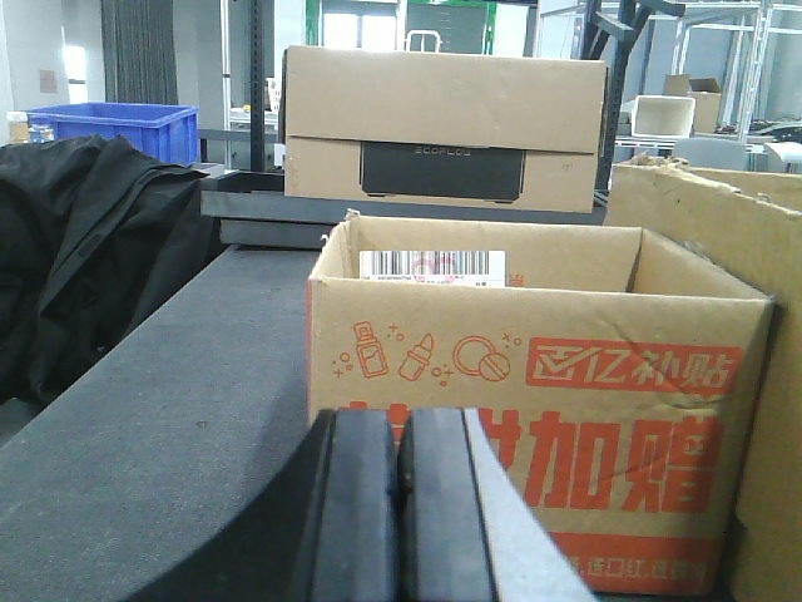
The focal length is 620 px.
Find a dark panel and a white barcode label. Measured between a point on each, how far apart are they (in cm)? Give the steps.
Dark panel: at (441, 169), depth ≈ 91.3 cm
White barcode label: at (432, 266), depth ≈ 41.8 cm
Gap across the image ≈ 15.7 cm
Depth gap = 91.3 - 41.8 = 49.5 cm
Total distance = sqrt(gap across the image^2 + depth gap^2) = sqrt(15.7^2 + 49.5^2) = 51.9 cm
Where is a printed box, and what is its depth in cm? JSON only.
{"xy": [540, 375], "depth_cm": 27.0}
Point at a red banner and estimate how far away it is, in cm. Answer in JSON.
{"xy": [633, 368], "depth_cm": 26.8}
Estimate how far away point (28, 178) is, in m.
0.984
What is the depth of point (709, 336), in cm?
26.4
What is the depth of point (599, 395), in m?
0.272
